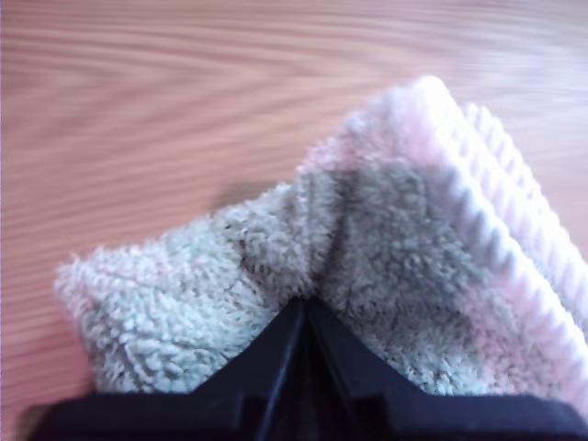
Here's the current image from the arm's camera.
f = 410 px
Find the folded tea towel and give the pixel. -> (368, 267)
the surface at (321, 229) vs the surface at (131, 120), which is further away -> surface at (131, 120)
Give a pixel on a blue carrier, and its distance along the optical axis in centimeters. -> not in view
